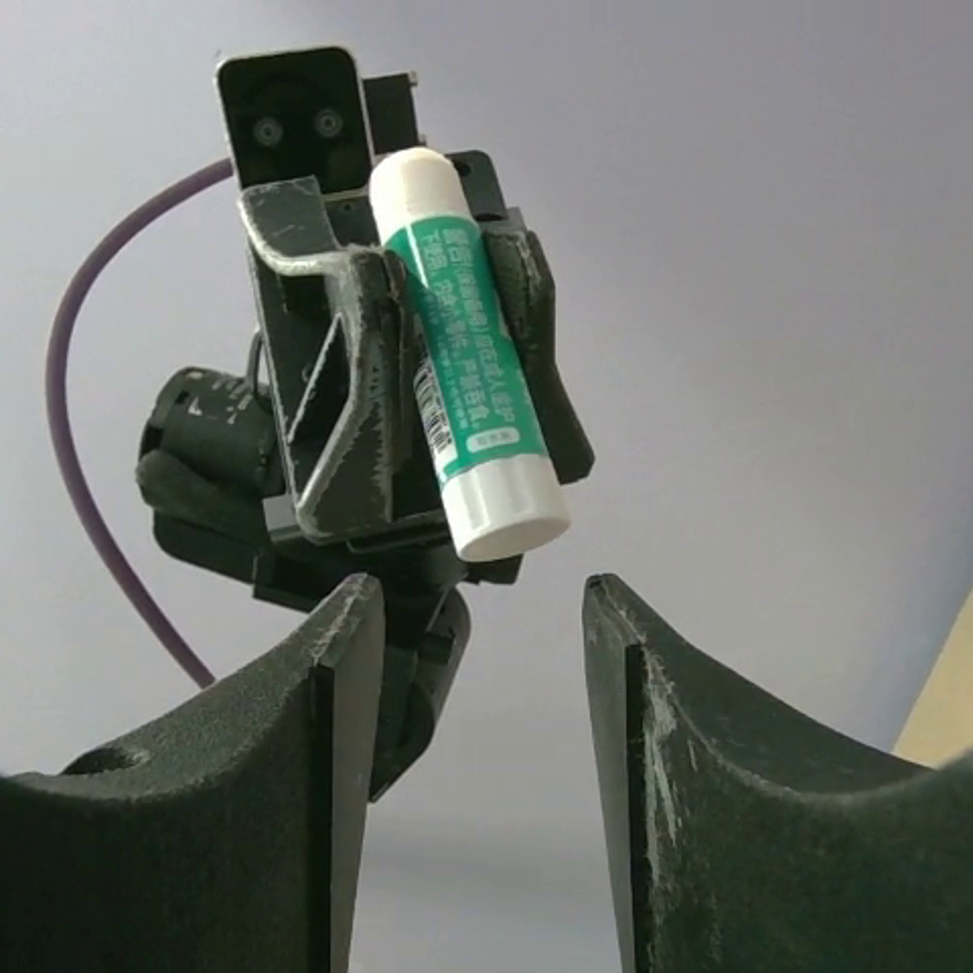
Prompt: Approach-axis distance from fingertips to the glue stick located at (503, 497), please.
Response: approx. 0.6 in

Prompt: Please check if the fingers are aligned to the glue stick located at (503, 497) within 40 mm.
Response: yep

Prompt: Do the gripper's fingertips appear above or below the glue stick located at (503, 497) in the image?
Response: below

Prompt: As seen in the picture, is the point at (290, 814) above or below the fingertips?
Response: below

